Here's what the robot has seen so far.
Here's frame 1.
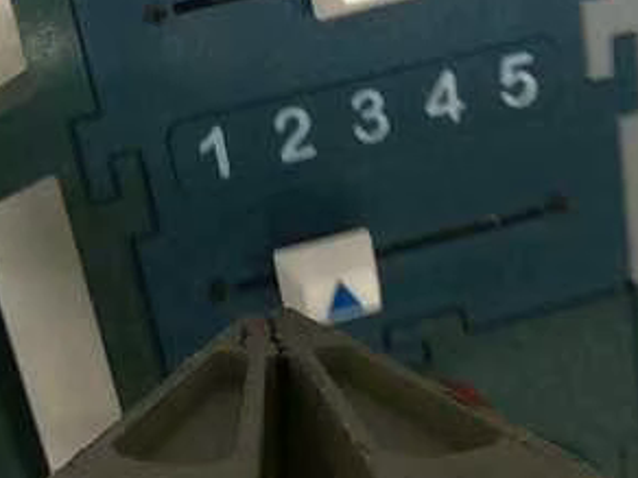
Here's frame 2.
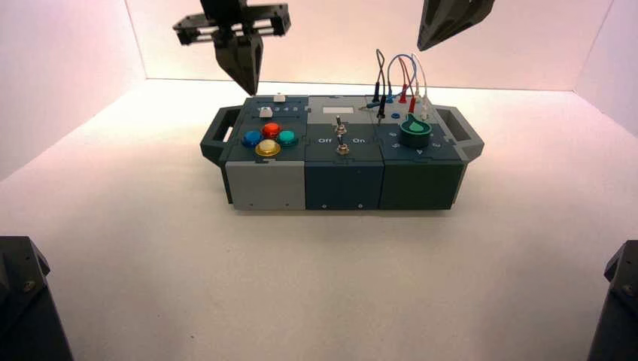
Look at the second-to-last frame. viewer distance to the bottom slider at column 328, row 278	17.9 cm.
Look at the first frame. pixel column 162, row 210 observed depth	17.7 cm.
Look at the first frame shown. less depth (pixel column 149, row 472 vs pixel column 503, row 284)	Pixel column 149, row 472.
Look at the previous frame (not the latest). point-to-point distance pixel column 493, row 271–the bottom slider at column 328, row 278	3.8 cm.
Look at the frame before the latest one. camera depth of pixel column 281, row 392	12.4 cm.
